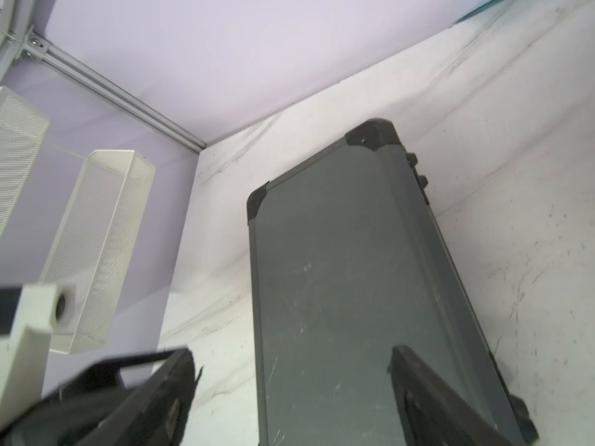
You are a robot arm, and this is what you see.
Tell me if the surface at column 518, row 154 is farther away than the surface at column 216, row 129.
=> no
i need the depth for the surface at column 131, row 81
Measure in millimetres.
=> 543
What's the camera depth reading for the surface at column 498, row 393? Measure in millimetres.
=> 164
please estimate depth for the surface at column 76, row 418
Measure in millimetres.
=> 149
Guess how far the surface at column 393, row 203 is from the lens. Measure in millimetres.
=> 232
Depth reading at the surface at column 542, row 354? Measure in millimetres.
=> 224
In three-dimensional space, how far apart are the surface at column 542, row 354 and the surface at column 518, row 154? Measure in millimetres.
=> 183
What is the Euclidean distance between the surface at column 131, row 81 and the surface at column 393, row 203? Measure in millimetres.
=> 621
